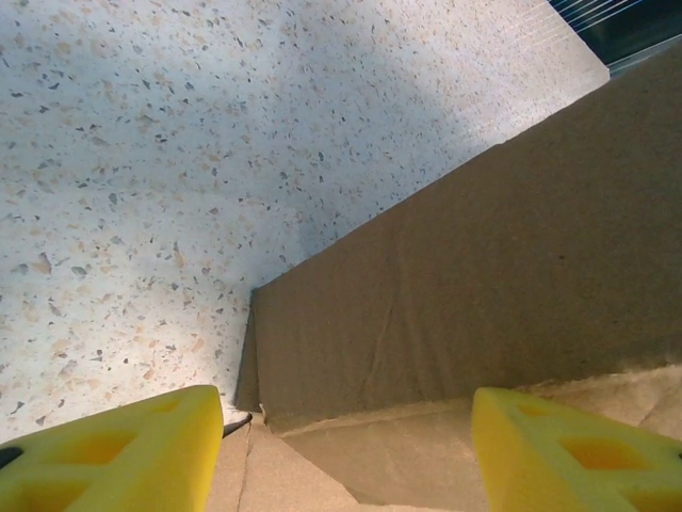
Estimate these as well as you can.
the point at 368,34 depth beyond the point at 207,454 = 159 mm
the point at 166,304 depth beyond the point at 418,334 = 39 mm
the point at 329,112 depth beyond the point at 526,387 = 129 mm
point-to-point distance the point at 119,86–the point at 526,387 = 155 mm
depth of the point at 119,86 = 143 mm
